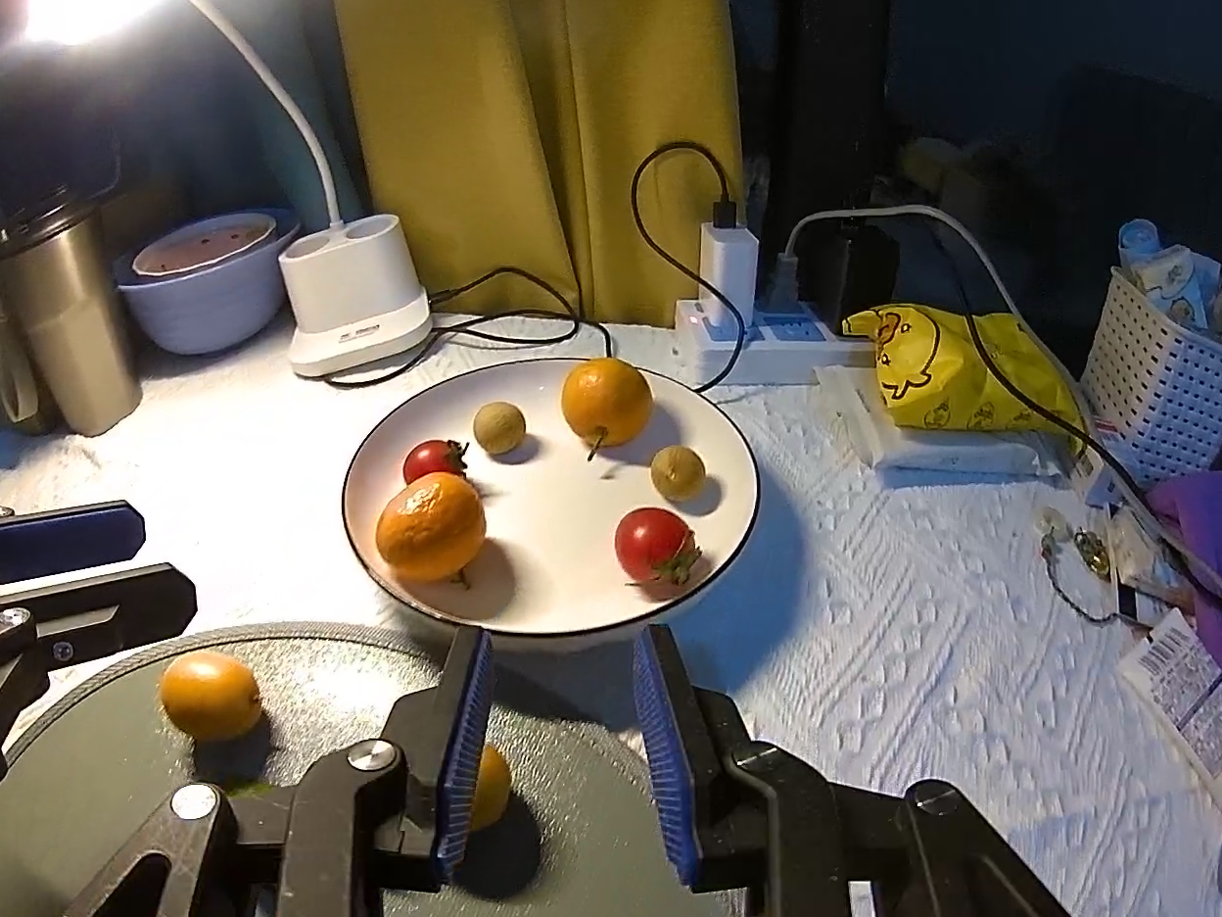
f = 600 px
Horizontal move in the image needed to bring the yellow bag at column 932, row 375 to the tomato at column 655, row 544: left.
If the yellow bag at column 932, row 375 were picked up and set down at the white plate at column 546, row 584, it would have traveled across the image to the left.
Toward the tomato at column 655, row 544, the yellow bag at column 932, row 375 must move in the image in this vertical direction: down.
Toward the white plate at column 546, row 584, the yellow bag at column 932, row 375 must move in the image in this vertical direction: down.
